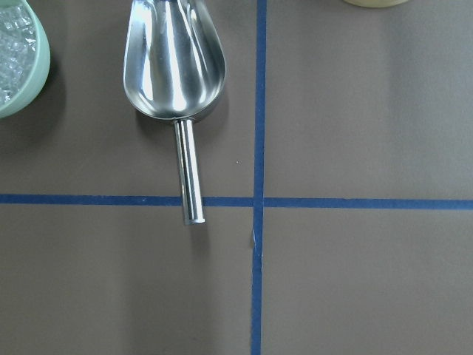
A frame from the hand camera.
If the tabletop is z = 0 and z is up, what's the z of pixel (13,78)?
40 mm
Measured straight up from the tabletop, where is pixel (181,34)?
21 mm
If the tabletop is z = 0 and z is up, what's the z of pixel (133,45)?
27 mm
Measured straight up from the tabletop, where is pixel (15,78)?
40 mm
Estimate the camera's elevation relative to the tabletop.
351 mm
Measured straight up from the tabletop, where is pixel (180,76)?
23 mm
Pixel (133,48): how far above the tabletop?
28 mm
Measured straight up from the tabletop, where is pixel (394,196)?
0 mm
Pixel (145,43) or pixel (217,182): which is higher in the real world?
Pixel (145,43)
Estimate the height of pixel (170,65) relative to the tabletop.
23 mm
